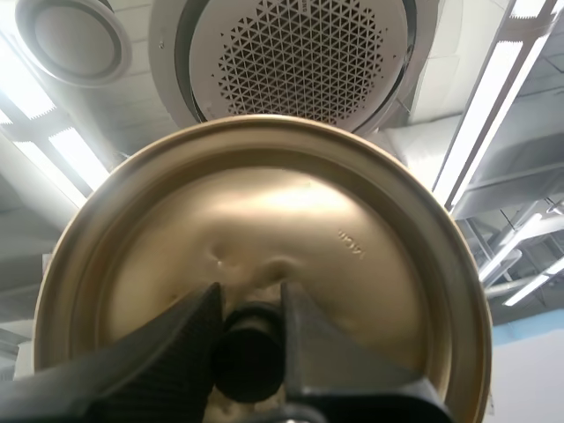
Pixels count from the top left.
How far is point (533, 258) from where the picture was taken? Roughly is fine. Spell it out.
three hundred twenty-seven centimetres
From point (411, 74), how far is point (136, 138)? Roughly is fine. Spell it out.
one hundred thirty centimetres
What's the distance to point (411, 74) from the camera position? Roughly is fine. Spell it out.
one hundred nine centimetres
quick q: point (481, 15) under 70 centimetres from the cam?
no
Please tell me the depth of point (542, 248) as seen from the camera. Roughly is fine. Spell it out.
three hundred thirty centimetres
